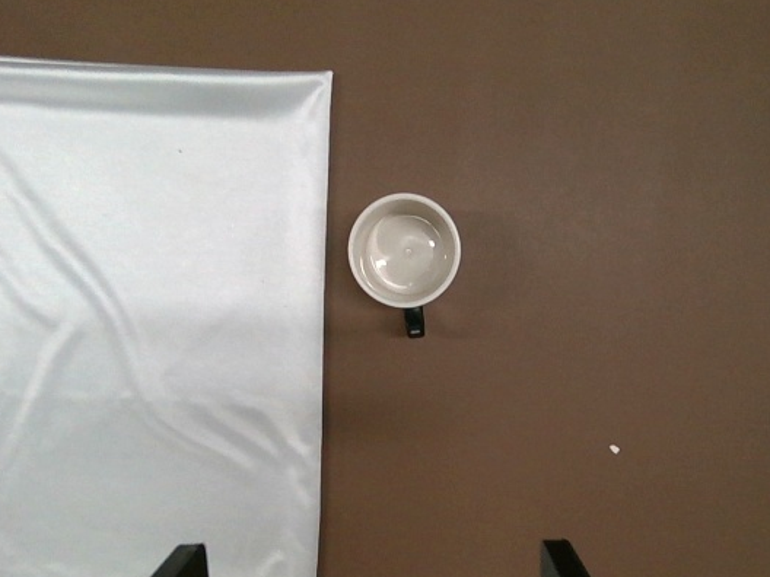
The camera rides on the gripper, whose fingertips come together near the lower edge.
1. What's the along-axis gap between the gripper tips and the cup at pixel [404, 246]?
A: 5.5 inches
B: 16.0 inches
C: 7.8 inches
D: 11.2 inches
B
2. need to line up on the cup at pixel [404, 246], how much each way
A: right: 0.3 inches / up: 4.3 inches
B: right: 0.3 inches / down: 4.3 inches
A
